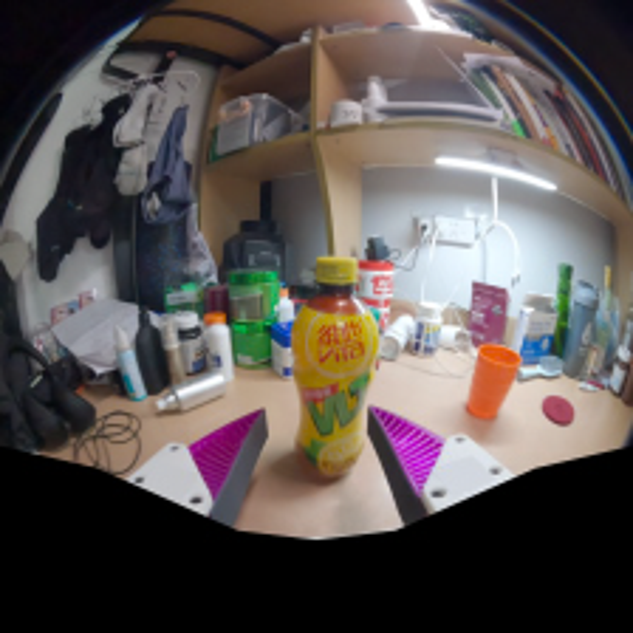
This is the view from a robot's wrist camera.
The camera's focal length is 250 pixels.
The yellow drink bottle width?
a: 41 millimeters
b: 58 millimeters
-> b
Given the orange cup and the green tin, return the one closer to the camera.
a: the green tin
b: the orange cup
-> b
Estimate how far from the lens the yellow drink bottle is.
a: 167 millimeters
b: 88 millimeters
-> a
